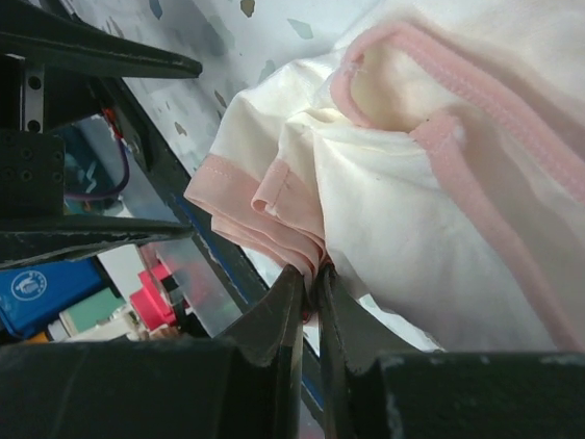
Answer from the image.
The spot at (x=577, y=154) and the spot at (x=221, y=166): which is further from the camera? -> the spot at (x=221, y=166)
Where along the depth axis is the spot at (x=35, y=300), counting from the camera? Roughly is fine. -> 2.11 metres
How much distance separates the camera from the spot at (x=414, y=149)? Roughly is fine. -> 0.09 metres
